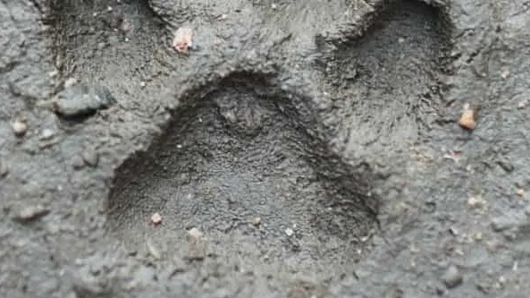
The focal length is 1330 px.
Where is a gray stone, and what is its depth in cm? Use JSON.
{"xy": [82, 101], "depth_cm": 24.0}
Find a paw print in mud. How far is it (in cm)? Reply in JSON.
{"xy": [250, 62], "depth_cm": 24.3}
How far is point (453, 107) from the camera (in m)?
0.243
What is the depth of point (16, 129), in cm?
23.8
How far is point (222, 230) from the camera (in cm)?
24.5
